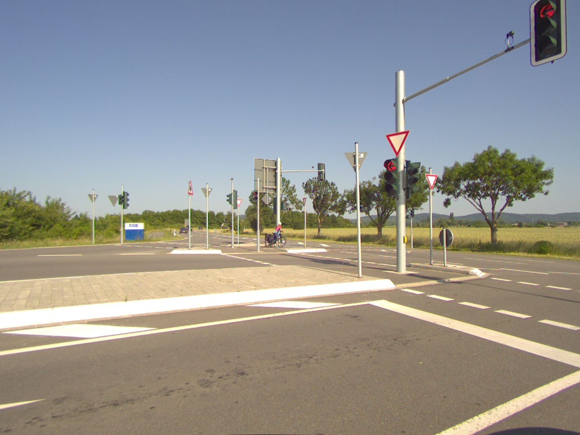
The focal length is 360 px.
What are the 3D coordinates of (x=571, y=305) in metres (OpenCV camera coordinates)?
(5.22, 1.57, 6.94)

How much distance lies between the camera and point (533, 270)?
40.2 feet

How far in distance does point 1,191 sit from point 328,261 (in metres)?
32.6

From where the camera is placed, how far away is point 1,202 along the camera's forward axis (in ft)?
100

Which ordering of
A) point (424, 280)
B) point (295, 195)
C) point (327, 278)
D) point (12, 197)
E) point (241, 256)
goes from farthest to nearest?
point (295, 195)
point (12, 197)
point (241, 256)
point (424, 280)
point (327, 278)

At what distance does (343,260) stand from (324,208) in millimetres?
44864

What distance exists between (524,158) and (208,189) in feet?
99.9

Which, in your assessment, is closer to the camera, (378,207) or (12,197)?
(12,197)

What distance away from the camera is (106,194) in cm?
2385

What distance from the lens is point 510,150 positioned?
32815mm

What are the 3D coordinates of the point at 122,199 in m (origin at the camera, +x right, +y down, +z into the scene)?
(-11.60, -1.21, 24.02)

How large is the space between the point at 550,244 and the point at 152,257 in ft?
104

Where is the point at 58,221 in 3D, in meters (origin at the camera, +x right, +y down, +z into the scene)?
(-23.38, 0.35, 34.70)

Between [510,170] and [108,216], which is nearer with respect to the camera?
[510,170]

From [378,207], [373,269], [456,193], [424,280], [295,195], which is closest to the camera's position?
[424,280]

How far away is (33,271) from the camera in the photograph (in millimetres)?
9021

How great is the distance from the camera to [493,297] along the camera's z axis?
292 inches

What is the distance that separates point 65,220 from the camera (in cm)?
3540

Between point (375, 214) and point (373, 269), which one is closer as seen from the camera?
point (373, 269)

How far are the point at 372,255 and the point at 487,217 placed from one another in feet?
78.3

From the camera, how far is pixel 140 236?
26614 millimetres

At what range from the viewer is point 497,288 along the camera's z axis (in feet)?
28.0

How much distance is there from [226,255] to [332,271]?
705cm
